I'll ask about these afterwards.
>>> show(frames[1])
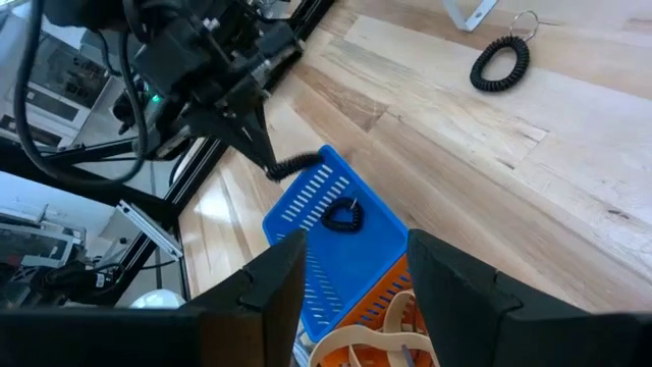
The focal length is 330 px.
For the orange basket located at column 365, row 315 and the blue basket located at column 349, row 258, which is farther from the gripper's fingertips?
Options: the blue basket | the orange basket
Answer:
the blue basket
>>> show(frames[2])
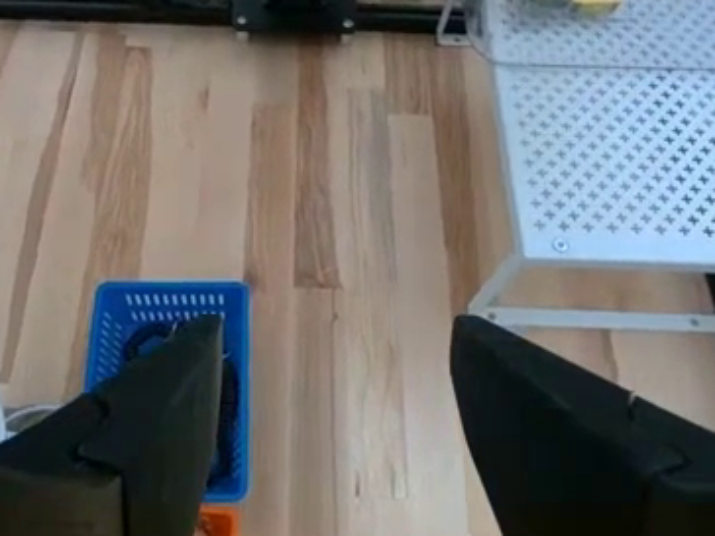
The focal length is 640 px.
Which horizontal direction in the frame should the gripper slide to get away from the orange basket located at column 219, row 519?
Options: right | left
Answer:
right
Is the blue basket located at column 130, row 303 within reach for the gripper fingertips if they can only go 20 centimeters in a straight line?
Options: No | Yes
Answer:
No
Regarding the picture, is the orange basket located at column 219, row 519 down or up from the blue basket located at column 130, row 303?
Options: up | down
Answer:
down
